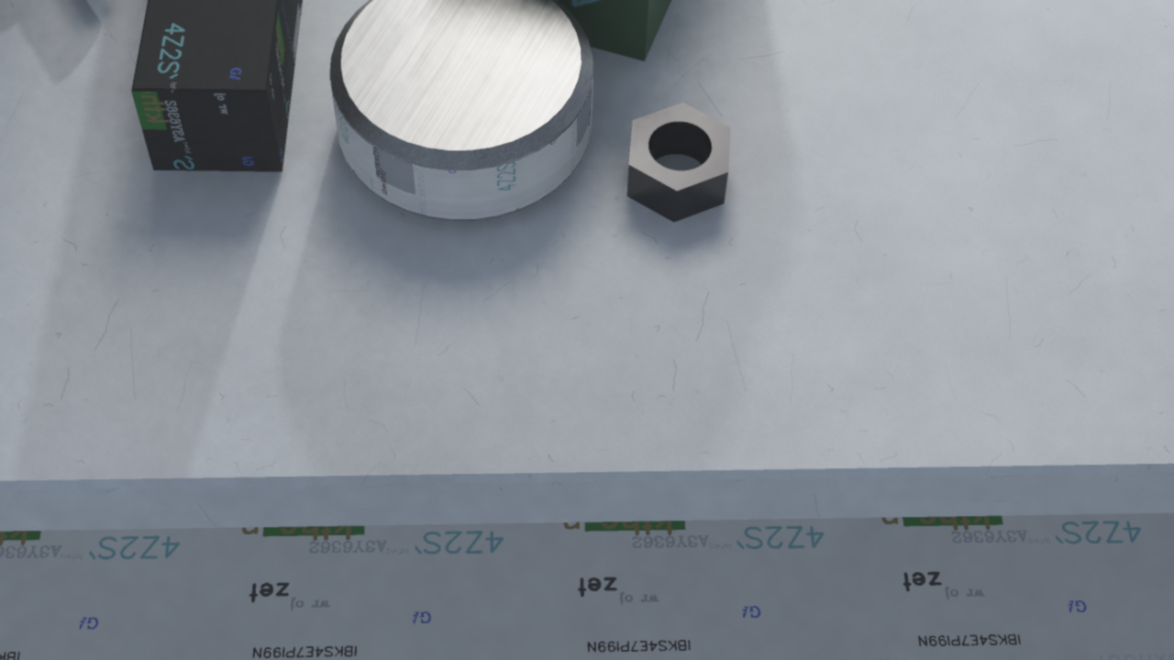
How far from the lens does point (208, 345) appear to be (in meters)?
0.577

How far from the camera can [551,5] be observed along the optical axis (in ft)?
2.005

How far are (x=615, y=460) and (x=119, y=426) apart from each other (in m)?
0.150

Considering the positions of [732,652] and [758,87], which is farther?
[732,652]

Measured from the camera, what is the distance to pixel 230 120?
592 mm

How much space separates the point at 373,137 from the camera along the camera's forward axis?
1.910ft

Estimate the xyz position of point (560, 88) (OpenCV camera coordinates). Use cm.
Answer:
(-0.8, -7.7, 59.1)

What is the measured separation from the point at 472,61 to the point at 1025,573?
1026mm

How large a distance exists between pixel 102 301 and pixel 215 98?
0.073 m

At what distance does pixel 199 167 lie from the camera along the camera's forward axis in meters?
0.612

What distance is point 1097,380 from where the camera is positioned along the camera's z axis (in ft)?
1.888

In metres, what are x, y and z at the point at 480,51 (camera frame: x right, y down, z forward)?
(-0.034, -0.090, 0.599)

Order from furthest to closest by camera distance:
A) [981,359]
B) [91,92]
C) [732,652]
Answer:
[732,652] → [91,92] → [981,359]

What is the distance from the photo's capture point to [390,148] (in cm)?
58.0

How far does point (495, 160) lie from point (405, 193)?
0.034 meters

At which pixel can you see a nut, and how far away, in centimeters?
(681, 139), 61.6 centimeters

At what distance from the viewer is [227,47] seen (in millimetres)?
590
